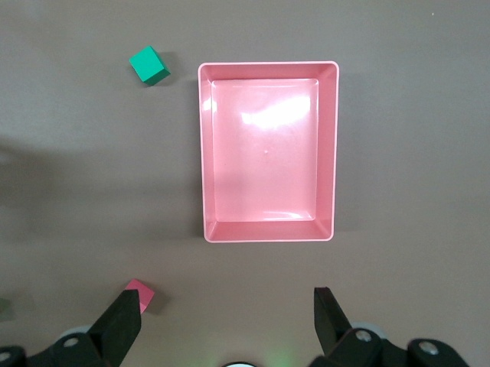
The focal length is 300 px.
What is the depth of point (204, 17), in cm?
58.3
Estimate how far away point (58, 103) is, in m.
0.615
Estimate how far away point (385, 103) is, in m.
0.607
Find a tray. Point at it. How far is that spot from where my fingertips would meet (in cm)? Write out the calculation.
Where the fingertips would meet: pixel (227, 292), depth ≈ 16.4 cm
Tray: pixel (269, 229), depth ≈ 61.4 cm
Forward = object depth - fingertip depth = 61.4 - 16.4 = 45.0 cm
Right of the fingertips ≈ 5.7 cm
Down from the fingertips ≈ 3.3 cm
Straight-line distance = √(forward² + right² + down²) = √(45.0² + 5.7² + 3.3²) = 45.5 cm
